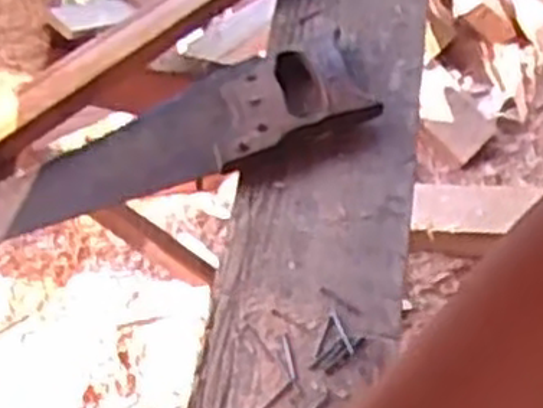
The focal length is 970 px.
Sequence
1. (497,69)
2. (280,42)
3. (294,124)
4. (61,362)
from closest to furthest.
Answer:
(294,124) → (280,42) → (61,362) → (497,69)

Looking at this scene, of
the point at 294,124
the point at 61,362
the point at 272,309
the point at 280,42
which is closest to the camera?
the point at 272,309

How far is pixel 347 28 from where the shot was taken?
97.9cm

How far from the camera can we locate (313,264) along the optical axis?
810mm

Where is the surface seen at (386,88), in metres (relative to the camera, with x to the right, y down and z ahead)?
(0.106, -0.107, 0.928)

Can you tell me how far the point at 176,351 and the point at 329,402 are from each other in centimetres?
59.9

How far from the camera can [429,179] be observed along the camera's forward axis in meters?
1.632

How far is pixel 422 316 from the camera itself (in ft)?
5.007

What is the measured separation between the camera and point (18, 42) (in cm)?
93.5

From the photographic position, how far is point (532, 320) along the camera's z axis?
1.361 feet

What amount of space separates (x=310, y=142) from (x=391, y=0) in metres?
0.224

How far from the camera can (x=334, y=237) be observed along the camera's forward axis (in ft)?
2.726

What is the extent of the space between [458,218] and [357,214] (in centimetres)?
74.8

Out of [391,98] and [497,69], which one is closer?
[391,98]

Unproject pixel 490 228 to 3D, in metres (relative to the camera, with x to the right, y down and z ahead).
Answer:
(0.341, 0.040, 1.562)

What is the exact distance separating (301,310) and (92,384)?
542 mm

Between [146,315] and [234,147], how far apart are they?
1.753ft

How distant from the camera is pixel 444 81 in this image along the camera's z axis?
1.743 meters

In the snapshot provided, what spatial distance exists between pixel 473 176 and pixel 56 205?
101.4cm

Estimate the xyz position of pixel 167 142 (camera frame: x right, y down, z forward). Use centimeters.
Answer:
(-9.3, -5.5, 86.5)

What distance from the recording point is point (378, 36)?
0.993 m

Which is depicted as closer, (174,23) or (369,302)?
(369,302)

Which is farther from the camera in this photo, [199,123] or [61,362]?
[61,362]
